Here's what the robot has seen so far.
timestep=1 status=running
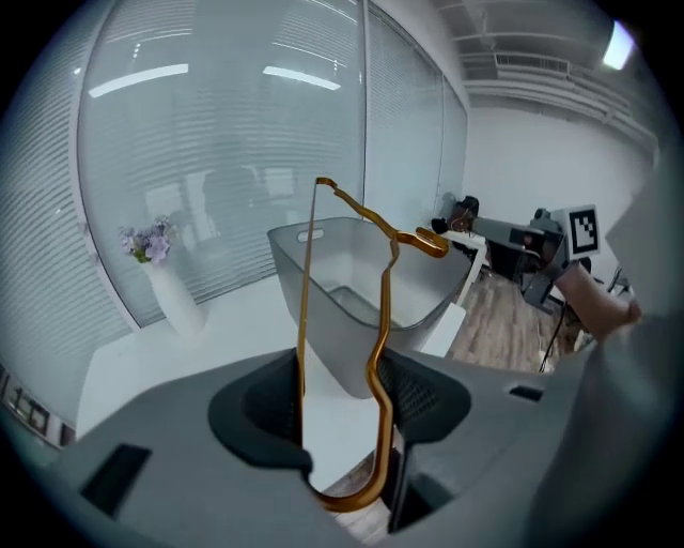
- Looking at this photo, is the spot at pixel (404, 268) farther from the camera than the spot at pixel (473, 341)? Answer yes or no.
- No.
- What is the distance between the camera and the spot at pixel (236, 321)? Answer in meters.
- 0.409 metres.
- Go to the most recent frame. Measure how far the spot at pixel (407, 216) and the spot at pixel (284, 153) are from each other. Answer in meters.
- 1.008 metres.
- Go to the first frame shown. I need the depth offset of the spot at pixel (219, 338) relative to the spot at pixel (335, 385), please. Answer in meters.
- 0.076 metres.
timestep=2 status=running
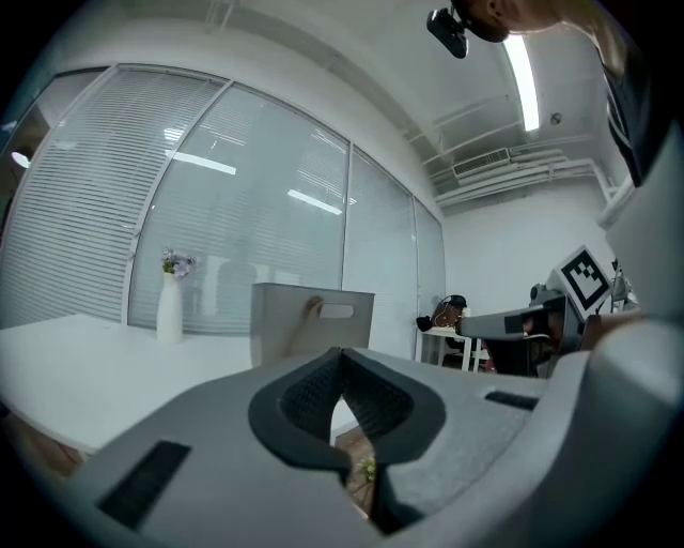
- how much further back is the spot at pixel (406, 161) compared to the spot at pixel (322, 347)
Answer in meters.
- 1.745 metres.
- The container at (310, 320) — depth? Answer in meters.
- 0.260 metres.
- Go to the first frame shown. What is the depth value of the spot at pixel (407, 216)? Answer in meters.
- 1.178 metres.
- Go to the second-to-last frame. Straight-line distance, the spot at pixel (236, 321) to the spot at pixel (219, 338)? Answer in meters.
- 0.070 metres.
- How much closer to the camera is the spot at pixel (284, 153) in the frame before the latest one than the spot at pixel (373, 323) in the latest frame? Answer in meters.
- 0.731 metres.
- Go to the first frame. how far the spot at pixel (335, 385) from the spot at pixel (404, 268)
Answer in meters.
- 0.286 metres.
